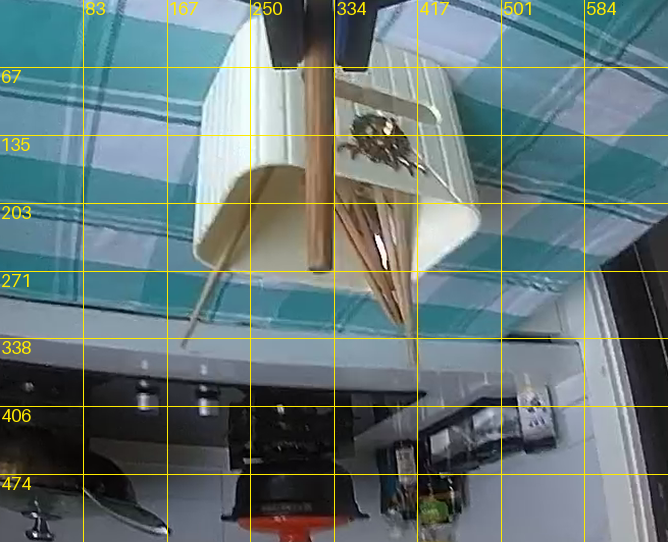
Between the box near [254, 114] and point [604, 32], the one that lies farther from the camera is point [604, 32].
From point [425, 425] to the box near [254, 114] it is 96.0 centimeters.
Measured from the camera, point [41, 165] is 49.6 centimeters away.
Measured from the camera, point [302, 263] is 44.8 centimeters away.
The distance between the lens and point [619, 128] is 50.7 centimeters.
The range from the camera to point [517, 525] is 107.9 centimeters.
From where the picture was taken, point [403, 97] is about 39.3 centimeters away.
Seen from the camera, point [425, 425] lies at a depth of 119.0 centimeters.
